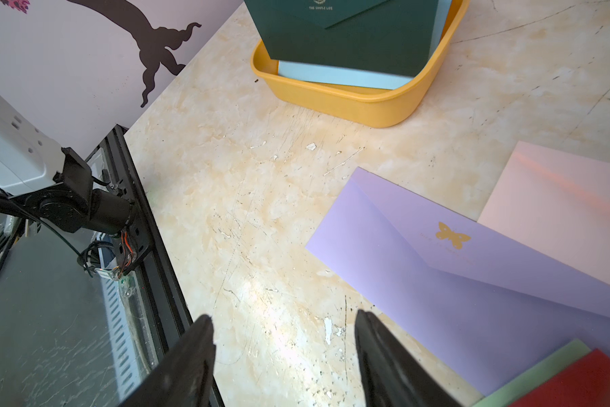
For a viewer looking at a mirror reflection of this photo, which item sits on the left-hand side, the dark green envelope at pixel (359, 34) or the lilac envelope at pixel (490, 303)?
The lilac envelope
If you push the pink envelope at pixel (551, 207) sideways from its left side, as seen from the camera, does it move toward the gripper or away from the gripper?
Away from the gripper
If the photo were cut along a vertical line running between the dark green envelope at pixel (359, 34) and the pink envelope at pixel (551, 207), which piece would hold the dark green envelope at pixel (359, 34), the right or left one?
Left
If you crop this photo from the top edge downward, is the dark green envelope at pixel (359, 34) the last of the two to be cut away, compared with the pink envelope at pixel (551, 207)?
No
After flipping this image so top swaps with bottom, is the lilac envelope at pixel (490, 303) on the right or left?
Right
